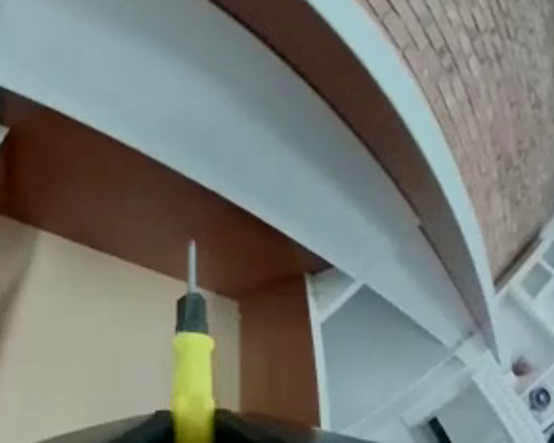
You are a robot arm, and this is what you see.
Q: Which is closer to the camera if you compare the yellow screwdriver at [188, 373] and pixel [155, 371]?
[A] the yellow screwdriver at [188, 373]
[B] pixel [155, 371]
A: [A] the yellow screwdriver at [188, 373]
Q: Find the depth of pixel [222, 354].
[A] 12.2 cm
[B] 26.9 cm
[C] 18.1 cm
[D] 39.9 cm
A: [B] 26.9 cm
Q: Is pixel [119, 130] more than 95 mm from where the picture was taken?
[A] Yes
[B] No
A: [A] Yes
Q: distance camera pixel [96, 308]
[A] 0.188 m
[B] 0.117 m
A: [A] 0.188 m
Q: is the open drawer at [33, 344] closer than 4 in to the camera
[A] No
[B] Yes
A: [A] No
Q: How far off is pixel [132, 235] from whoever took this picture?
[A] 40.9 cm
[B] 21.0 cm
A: [B] 21.0 cm
